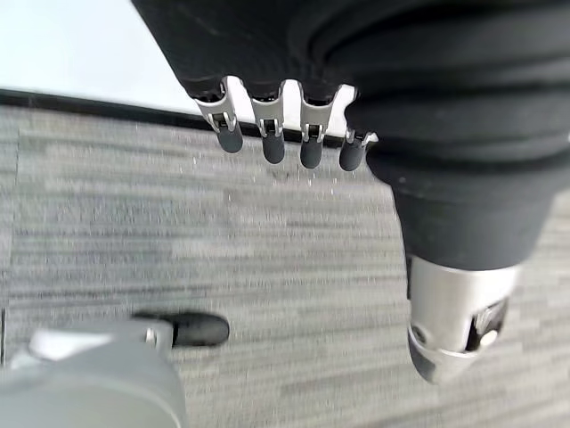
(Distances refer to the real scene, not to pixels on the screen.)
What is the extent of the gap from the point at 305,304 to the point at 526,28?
2.073 feet

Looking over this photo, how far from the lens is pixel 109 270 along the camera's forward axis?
523 millimetres

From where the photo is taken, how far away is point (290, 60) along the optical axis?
0.069 m

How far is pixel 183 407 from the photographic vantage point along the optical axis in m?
0.255

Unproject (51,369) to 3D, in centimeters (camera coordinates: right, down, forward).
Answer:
(-16.3, 9.6, 19.0)

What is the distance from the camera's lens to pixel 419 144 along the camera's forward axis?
0.057m

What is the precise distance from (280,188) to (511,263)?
1.940ft

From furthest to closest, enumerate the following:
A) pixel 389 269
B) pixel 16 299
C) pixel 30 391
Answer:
pixel 389 269 → pixel 16 299 → pixel 30 391

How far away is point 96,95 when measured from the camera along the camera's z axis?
50.0 cm

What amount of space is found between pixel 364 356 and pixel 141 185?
0.620 meters

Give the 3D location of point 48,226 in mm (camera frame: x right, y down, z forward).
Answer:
(-430, -5, 500)

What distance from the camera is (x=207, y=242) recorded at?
0.580m

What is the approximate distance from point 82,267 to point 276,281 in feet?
1.196

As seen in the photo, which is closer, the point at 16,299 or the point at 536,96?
the point at 536,96

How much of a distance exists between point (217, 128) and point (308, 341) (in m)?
0.574

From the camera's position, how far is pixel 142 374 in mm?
226

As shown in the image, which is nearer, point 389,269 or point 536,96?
point 536,96

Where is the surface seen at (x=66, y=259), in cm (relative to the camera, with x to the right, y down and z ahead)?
(-40.2, 5.4, 50.4)

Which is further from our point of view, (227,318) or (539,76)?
(227,318)

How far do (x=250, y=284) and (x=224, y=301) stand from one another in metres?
0.062

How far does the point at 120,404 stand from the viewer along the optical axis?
0.623 feet

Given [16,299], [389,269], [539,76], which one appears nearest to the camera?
[539,76]

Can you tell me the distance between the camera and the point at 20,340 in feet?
1.552
